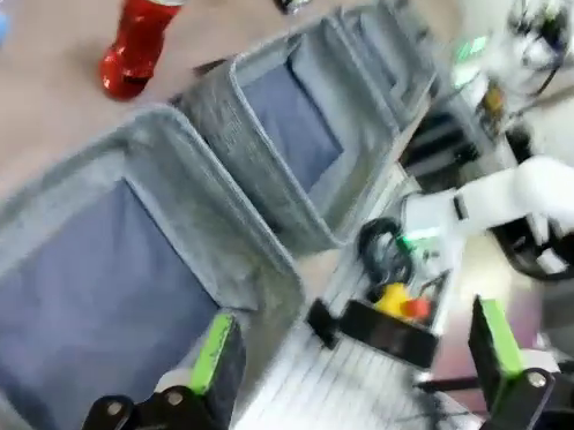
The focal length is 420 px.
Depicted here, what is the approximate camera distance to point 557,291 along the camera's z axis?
3.01m

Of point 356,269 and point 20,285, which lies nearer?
point 20,285

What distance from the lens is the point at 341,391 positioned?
678 mm

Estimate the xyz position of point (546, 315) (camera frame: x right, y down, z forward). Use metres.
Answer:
(2.191, 0.858, 2.997)

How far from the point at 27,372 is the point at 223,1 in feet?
1.73

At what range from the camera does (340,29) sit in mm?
554

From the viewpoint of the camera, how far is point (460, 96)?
1705 mm

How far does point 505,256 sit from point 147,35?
3.799 feet

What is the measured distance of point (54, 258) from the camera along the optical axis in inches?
11.81

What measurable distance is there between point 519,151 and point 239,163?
1867mm

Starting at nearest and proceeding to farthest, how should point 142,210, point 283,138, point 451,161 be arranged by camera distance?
point 142,210 → point 283,138 → point 451,161

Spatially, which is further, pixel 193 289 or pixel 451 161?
pixel 451 161

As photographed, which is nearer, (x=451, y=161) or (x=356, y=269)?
(x=356, y=269)

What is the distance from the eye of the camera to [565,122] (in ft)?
8.81

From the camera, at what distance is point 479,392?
2.570ft

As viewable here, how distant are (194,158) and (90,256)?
0.12 metres

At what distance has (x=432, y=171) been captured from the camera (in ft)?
6.38

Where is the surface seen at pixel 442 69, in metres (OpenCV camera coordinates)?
(0.697, -0.645, 1.704)

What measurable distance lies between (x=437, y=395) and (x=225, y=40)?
0.76 metres

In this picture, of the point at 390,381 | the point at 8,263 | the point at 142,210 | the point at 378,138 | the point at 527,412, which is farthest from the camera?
the point at 390,381

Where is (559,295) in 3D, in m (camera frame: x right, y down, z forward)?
(2.302, 0.694, 2.978)

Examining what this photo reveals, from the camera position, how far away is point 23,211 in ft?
0.93

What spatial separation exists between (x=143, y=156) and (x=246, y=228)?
0.12m
